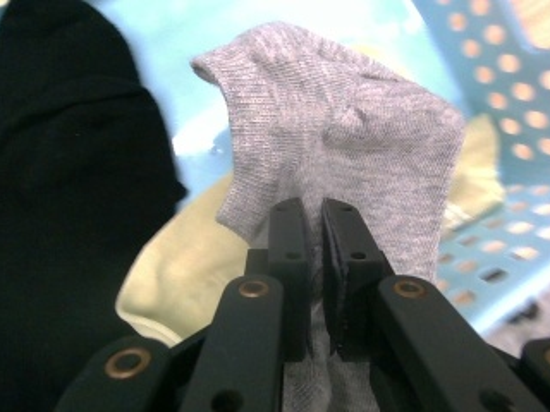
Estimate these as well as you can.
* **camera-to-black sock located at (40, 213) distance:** 6.4 in
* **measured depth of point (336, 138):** 5.0 in
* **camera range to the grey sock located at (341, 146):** 5.1 in
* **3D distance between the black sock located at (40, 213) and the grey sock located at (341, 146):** 5.2 in
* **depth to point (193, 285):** 7.1 in
